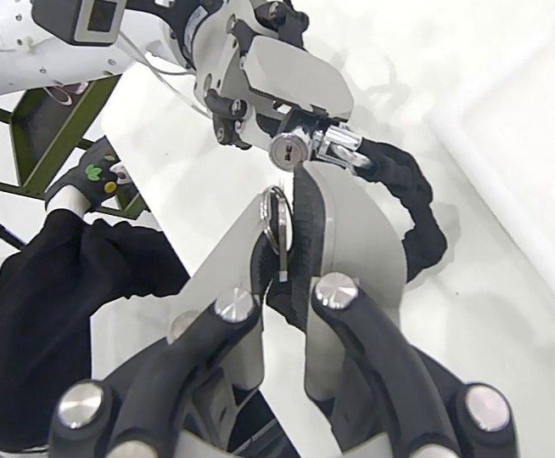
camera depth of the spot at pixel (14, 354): 509 millimetres
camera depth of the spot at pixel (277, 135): 212 millimetres
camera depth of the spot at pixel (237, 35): 215 millimetres
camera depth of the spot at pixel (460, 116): 263 millimetres
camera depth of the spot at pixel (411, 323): 312 millimetres
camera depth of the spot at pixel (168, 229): 512 millimetres
